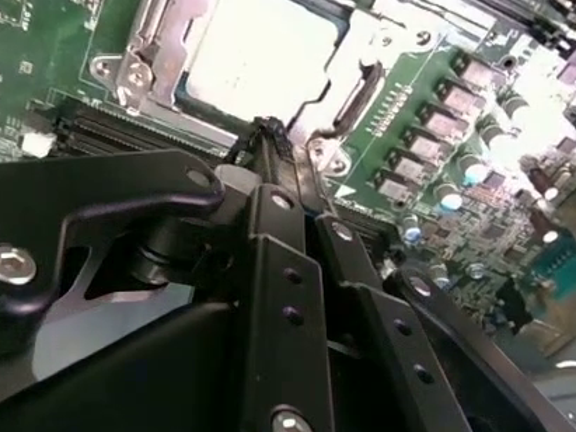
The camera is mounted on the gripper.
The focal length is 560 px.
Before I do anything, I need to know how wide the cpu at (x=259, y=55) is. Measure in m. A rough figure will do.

Approximately 0.04 metres

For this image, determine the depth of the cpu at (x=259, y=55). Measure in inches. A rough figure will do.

Approximately 7 inches

